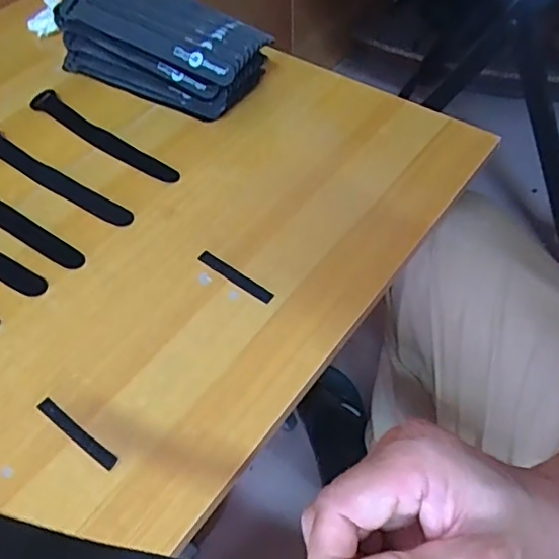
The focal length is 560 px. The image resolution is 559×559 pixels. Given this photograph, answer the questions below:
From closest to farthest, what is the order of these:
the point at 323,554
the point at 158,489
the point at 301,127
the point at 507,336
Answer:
1. the point at 323,554
2. the point at 158,489
3. the point at 507,336
4. the point at 301,127

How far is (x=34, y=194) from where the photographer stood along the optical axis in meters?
0.490

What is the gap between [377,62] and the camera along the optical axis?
1325 mm

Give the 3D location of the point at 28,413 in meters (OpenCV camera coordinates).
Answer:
(-0.164, 0.088, 0.369)

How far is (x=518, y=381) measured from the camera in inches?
17.32

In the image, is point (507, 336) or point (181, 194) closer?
point (507, 336)

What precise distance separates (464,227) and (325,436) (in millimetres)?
463

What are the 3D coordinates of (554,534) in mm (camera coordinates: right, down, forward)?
(104, 96, 213)

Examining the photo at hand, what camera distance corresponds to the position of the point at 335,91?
57.6 cm

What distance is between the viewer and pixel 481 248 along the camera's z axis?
0.471 meters

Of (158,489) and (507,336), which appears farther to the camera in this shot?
(507,336)

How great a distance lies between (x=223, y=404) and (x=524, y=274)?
0.262 m

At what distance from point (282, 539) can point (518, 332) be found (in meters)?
0.512

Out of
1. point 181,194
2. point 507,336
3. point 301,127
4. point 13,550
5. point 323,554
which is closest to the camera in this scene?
point 13,550

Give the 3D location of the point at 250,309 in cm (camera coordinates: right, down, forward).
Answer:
(-2.1, 2.2, 41.4)

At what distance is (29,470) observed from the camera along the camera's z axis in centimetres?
34.7

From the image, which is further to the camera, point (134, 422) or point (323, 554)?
point (134, 422)

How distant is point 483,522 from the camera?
211 millimetres

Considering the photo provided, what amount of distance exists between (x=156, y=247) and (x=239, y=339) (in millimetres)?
111

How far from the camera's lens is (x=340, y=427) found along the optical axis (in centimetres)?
84.1

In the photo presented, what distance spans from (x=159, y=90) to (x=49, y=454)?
35.0 centimetres

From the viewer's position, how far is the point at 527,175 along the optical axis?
1.164 metres

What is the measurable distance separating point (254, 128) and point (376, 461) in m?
0.382
